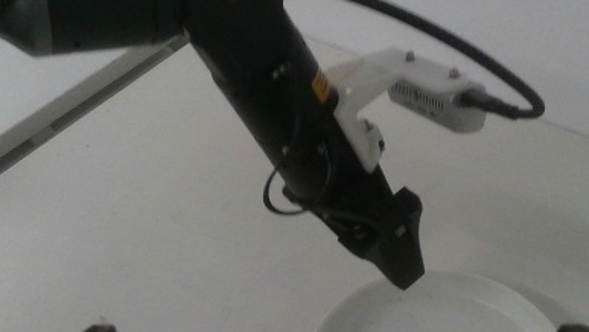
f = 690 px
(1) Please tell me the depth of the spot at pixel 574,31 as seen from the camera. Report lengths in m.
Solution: Roughly 0.592 meters.
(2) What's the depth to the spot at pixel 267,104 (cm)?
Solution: 37.7 centimeters from the camera.
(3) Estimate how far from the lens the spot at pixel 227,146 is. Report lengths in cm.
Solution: 71.4 centimeters from the camera.
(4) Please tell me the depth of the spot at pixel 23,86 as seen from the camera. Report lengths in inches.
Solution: Its depth is about 33.6 inches.
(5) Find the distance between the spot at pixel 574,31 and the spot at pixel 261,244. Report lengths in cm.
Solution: Close to 32.6 centimeters.
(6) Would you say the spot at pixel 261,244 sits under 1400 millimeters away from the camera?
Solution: Yes
